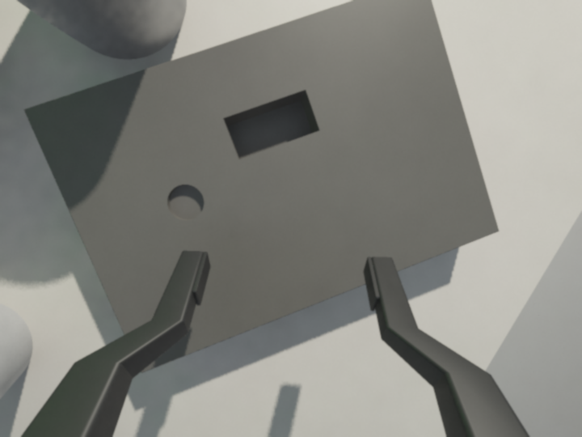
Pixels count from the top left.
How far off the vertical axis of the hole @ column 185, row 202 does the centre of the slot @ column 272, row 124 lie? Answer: 5.6 cm
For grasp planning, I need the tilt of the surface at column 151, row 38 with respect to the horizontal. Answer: 84 degrees
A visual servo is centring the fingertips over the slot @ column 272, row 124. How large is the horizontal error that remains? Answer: 6.0 cm
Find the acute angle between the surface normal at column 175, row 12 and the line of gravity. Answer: 84 degrees
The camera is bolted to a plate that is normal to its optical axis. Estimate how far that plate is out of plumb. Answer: 83 degrees
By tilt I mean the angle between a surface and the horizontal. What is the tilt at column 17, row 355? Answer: 79 degrees
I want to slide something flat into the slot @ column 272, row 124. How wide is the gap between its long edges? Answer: 2.1 cm
